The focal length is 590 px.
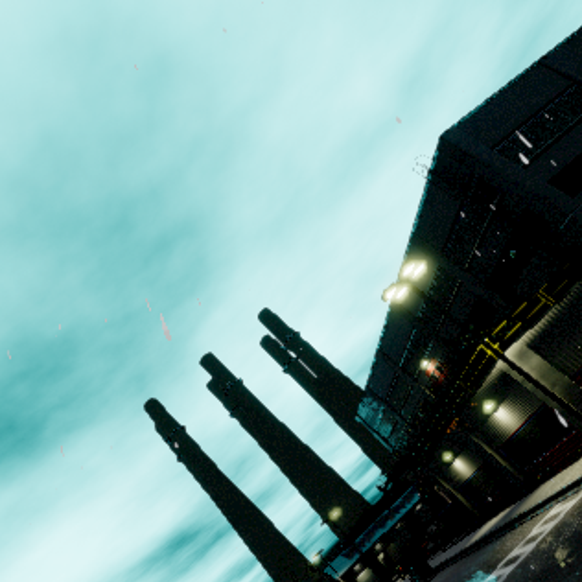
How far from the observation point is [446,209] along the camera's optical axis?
3632 cm

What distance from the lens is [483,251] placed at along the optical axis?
119ft

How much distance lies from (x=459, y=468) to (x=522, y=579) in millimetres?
20447

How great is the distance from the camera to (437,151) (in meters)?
34.1

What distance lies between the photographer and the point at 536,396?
2640 centimetres

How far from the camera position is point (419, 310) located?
1763 inches

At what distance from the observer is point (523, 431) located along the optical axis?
28.9 m

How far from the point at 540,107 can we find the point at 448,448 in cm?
1931

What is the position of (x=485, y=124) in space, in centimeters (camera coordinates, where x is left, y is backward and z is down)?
(-982, -3380, -847)

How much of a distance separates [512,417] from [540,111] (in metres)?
16.4

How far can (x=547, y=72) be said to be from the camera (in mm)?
35942

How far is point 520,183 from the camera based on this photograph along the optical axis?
31226 mm

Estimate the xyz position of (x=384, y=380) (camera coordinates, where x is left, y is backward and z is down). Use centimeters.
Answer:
(-821, -5622, 873)

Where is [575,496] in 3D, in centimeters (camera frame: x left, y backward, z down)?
(-940, -2084, 710)

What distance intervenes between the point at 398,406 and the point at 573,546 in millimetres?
43078

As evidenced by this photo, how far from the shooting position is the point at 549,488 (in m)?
25.5

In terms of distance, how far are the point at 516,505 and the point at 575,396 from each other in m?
8.87
